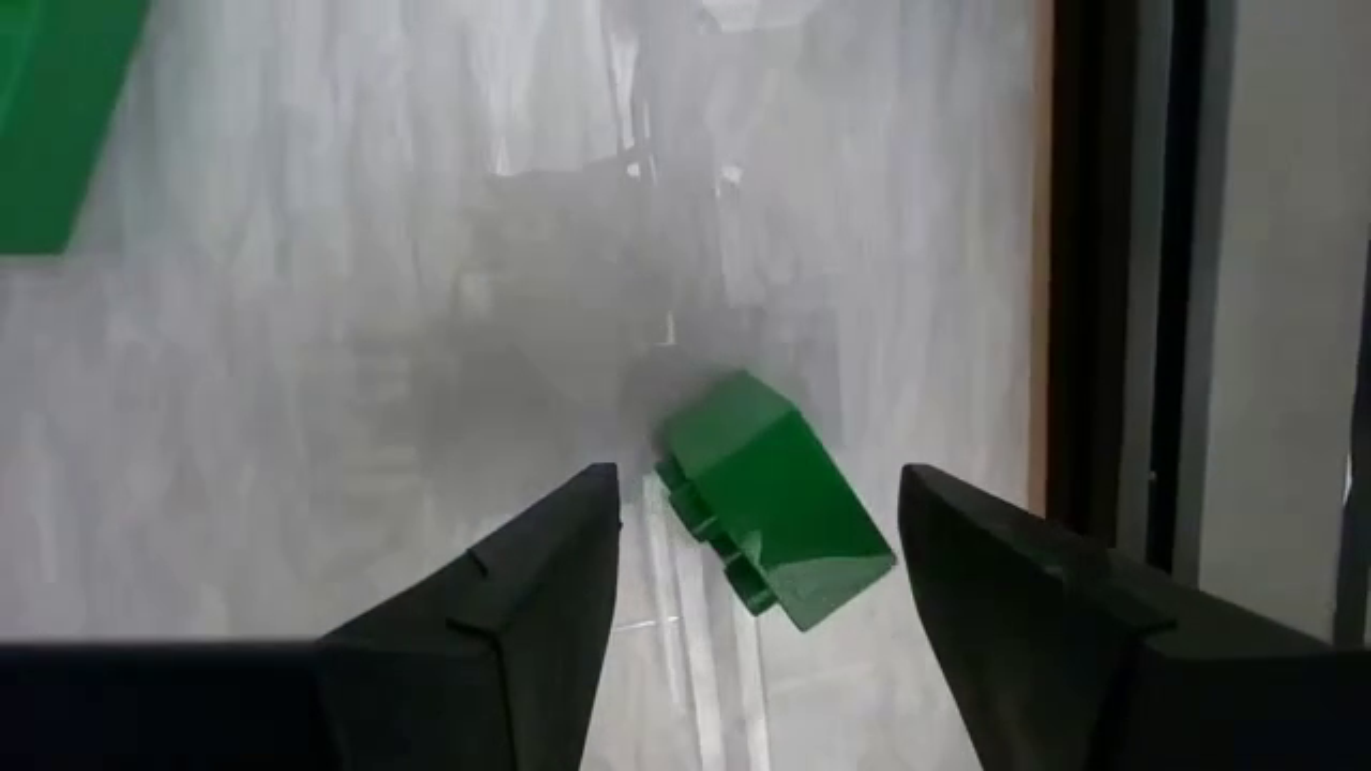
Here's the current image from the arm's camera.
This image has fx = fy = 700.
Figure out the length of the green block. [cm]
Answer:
4.5 cm
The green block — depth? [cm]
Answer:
11.0 cm
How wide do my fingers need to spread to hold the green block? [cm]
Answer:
2.4 cm
